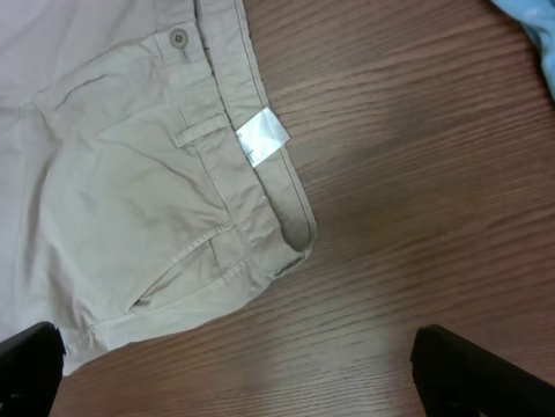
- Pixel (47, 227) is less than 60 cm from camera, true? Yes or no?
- Yes.
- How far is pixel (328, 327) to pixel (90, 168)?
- 29 cm.
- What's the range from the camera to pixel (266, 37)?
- 34 cm.
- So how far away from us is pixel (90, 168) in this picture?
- 37 cm.
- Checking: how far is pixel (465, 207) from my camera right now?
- 35 cm.
